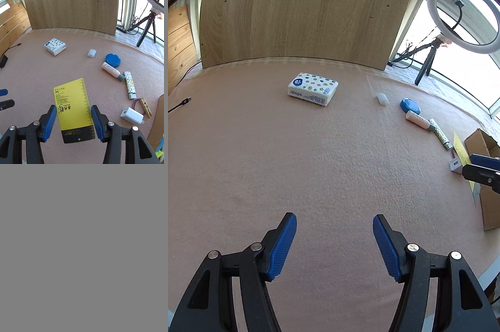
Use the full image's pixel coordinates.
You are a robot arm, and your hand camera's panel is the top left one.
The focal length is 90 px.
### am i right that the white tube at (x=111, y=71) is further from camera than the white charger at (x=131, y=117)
Yes.

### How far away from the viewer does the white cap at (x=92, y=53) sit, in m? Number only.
0.265

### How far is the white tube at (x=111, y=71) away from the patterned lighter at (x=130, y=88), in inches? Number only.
2.7

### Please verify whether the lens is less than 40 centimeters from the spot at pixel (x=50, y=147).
Yes.

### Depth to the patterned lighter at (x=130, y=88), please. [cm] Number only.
20.1

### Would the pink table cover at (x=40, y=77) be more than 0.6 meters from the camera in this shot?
No.

